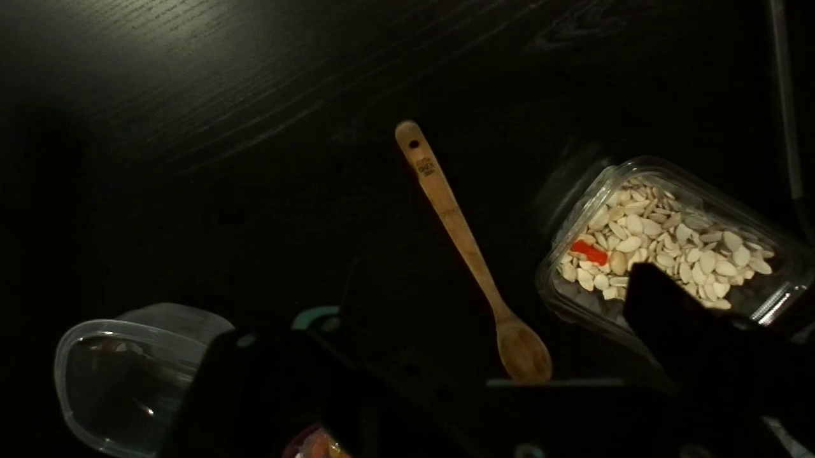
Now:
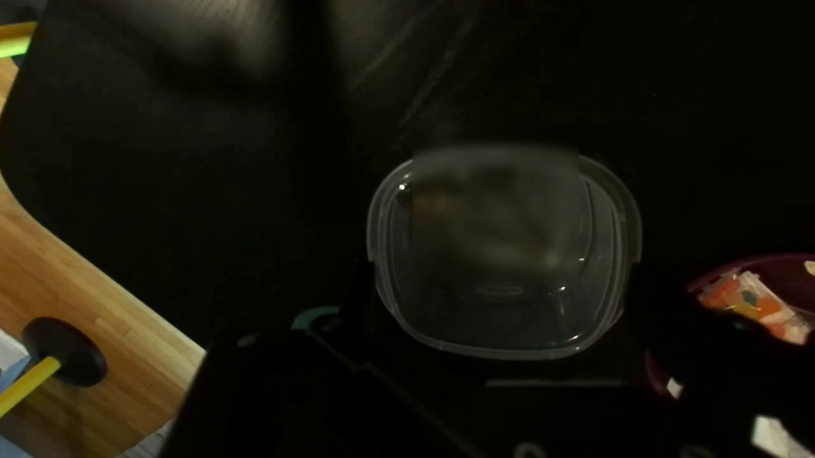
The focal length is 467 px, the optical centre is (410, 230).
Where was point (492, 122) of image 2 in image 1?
[190, 288]
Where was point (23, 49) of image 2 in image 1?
out of view
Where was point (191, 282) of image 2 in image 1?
out of view
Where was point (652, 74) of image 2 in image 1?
[294, 290]
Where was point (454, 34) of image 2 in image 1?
[168, 228]
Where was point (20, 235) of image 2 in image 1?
out of view
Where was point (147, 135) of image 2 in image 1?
out of view
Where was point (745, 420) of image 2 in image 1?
on the gripper
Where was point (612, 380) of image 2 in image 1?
on the gripper
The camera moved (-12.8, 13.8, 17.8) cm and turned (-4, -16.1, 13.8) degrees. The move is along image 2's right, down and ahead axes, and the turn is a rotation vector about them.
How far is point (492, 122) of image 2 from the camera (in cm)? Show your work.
Match in image 1: (190, 288)
Lens distortion: small
Corrected for the turn = (190, 288) rotated by (4, 16.1, -13.8) degrees = (349, 283)
Parallax in y = 283 - 122 = 161 px
Pixels from centre = 283 - 230 = 53 px
Depth = (focal length · move down - pixels from centre · move ahead) / parallax = (467 · 13.8 - 53 · 17.8) / 161 = (6444.6 - 943.4) / 161 = 5501.2 / 161 = 34.2 cm
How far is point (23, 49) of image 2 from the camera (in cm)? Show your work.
Match in image 1: out of view, so can't triangulate
Depth ≈ 39.4 cm
